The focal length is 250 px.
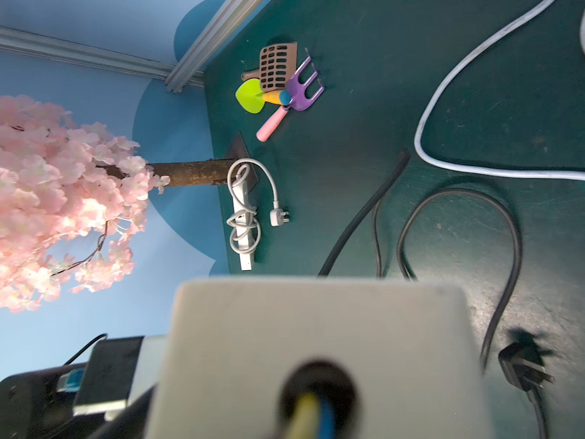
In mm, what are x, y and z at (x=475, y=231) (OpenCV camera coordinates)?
(225, 13, 283)

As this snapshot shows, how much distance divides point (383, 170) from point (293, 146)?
0.21 meters

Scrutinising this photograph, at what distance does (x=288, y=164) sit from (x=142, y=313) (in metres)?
0.58

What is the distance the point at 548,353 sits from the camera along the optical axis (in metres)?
0.25

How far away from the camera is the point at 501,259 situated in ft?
0.88

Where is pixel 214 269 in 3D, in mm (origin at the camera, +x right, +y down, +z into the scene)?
(-257, 153, 860)

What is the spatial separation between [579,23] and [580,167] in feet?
0.40

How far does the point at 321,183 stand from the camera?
0.46 m

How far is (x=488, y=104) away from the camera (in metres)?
0.25

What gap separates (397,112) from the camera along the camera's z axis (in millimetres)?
328

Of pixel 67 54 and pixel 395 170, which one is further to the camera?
pixel 67 54

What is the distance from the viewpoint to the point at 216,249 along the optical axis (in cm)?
86.4

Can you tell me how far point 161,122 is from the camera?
0.76 m

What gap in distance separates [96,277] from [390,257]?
54.9 cm

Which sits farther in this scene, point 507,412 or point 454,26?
point 507,412

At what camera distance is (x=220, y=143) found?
0.74m

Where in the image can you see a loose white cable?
(512, 173)

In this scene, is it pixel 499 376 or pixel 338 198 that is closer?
pixel 499 376
